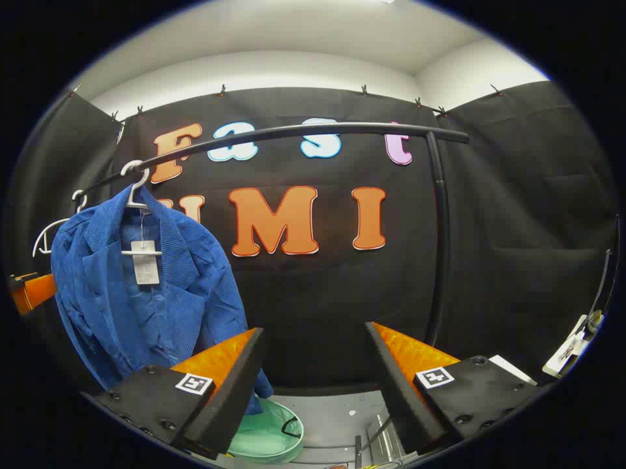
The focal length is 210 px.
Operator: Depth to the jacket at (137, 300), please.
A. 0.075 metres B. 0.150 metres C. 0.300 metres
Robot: C. 0.300 metres
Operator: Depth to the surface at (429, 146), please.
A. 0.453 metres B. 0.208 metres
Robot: B. 0.208 metres
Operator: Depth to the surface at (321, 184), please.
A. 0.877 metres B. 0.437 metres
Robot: A. 0.877 metres
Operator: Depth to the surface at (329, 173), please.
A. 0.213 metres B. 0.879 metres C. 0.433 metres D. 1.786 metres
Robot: B. 0.879 metres
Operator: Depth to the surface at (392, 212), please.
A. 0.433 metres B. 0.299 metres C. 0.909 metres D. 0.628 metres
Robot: C. 0.909 metres
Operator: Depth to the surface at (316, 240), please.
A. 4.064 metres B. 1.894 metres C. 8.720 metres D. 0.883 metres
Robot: D. 0.883 metres
